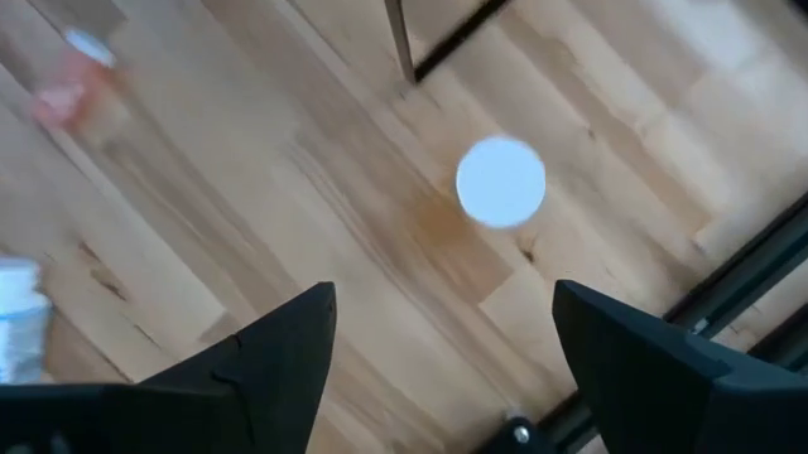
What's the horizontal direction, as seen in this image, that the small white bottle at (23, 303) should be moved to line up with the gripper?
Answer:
Right
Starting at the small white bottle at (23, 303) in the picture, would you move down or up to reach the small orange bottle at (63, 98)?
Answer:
Up
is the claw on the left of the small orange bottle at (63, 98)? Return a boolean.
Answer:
False
